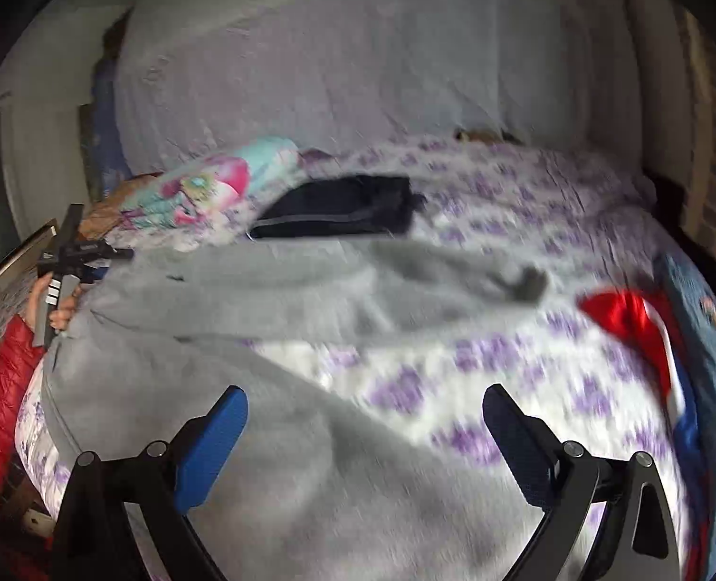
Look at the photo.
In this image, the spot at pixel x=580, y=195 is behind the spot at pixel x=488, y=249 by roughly 0.079 meters.
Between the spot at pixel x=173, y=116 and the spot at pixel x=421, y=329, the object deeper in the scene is the spot at pixel x=173, y=116.
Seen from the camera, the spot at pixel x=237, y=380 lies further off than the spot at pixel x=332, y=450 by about 0.040 meters.
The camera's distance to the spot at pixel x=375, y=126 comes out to 0.703 meters.
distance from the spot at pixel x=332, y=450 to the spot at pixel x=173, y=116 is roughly 1.219 meters
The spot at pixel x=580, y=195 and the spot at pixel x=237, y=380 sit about 0.672 meters from each other.
